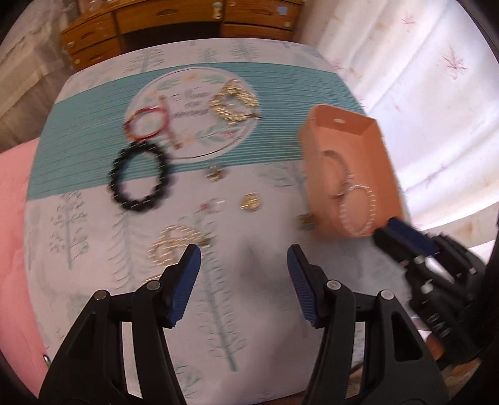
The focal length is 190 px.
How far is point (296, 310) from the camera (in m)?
0.181
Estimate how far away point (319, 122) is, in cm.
25.4
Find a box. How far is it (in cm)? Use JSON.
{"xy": [359, 150], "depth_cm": 26.5}
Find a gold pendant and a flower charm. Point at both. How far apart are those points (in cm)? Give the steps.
Gold pendant: pixel (250, 202), depth ≈ 21.3 cm
Flower charm: pixel (215, 173), depth ≈ 22.1 cm
Offset in the image plane ≈ 5.2 cm
Depth offset = 22.1 - 21.3 = 0.8 cm
Distance = √(offset in the image plane² + depth offset²) = √(5.2² + 0.8²) = 5.3 cm
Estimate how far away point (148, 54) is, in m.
0.295
